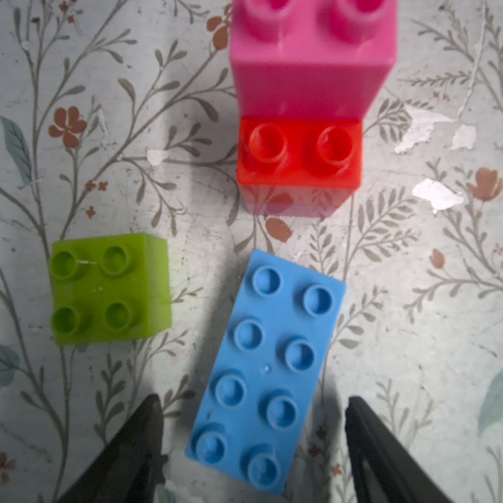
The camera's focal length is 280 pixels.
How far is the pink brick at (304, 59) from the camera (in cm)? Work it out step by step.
Real span ≈ 3.1 cm
Opposite edges: (230, 59), (395, 59)
Apparent span = 395 − 230 = 165 px
Depth = focal length × real span / apparent span = 280 × 3.1 / 165 = 5.3 cm
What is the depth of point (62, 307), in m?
0.086
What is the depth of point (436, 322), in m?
0.104
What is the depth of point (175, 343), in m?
0.107
